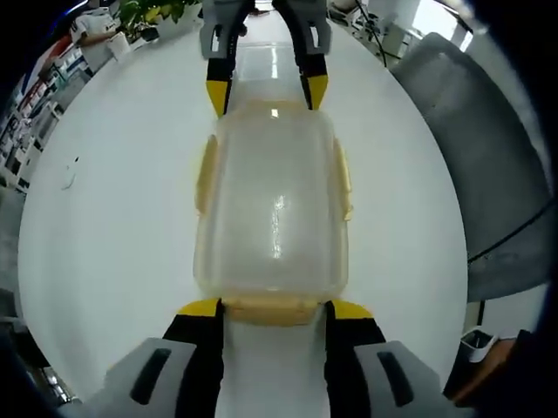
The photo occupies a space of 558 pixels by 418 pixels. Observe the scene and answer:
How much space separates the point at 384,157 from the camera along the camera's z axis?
162mm

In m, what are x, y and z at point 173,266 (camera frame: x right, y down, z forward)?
(-0.082, 0.041, 0.128)

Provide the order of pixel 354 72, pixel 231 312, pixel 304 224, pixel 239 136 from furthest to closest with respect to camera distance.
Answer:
pixel 354 72
pixel 239 136
pixel 304 224
pixel 231 312

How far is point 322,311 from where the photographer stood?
0.120m

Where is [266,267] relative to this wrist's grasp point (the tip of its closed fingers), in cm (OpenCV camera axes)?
(-0.4, -1.3, 0.4)

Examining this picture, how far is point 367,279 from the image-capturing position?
0.127 metres

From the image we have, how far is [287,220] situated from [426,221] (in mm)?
146

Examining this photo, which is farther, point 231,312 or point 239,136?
point 239,136

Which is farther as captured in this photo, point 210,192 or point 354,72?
point 354,72

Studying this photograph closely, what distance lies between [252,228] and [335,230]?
0.207ft

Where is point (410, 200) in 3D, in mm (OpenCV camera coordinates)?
(134, -15, 148)

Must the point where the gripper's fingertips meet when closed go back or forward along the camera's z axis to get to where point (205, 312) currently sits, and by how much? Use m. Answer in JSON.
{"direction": "back", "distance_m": 0.039}

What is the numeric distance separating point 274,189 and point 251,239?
0.043 m

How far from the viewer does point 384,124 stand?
0.178 metres

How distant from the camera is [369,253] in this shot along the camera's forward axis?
133mm

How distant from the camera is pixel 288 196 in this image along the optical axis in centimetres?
14.4

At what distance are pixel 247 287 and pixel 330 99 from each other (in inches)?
8.67

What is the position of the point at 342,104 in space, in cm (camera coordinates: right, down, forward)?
(8.0, -13.6, 18.5)

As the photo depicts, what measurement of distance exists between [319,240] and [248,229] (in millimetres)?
53

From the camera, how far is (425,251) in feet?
0.438

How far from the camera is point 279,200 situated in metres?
0.143

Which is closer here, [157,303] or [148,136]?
[157,303]

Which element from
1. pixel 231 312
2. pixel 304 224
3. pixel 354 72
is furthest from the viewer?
pixel 354 72

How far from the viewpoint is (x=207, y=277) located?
0.126 m

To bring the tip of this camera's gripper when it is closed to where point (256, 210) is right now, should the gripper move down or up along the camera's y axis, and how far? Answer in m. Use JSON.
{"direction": "up", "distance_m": 0.054}

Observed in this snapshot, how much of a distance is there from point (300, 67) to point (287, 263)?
0.176m

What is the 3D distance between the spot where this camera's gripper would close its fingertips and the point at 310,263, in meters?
0.032
